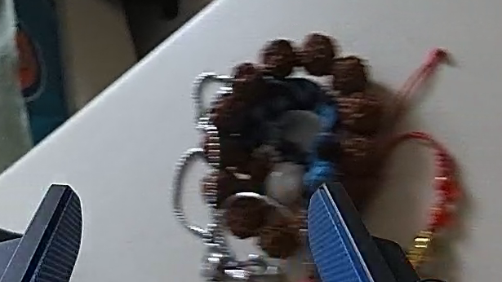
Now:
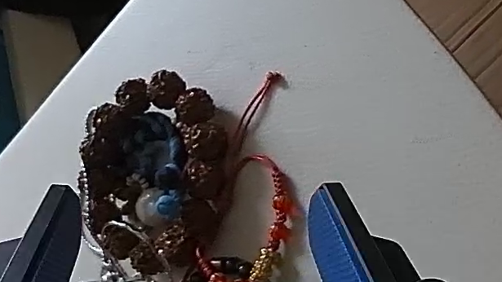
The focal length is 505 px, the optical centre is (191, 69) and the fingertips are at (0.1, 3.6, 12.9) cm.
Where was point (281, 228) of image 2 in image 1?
[442, 211]
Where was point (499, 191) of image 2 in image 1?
out of view
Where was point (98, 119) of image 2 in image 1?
[238, 78]
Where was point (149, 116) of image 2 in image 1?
[293, 82]
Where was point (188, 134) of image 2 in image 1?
[347, 103]
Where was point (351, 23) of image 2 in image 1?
out of view
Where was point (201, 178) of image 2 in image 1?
[361, 151]
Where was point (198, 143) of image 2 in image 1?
[360, 114]
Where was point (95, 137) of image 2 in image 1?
[233, 98]
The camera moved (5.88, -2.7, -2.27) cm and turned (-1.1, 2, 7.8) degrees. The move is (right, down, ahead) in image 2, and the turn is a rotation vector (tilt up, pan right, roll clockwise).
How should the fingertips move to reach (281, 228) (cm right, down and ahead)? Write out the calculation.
Same point in image 1: (442, 211)
Lens distortion: too large to triangulate
Depth by eye: about 19.5 cm
Right of the camera: about 3.6 cm
Down from the camera: about 6.5 cm
From the fingertips = (right, down, depth) - fingertips = (3.6, 6.5, 19.5) - (0.1, 3.6, 12.9) = (3.5, 2.9, 6.6) cm
Would closing now pinch that exact spot? no
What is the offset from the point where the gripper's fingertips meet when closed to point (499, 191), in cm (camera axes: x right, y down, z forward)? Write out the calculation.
Same point in image 1: out of view, so can't triangulate
Depth by eye: about 14.2 cm
Right of the camera: about 10.3 cm
Down from the camera: about 4.1 cm
From the fingertips = (right, down, depth) - fingertips = (10.3, 4.1, 14.2) - (0.1, 3.6, 12.9) = (10.2, 0.5, 1.3) cm
Would closing now pinch that exact spot? no
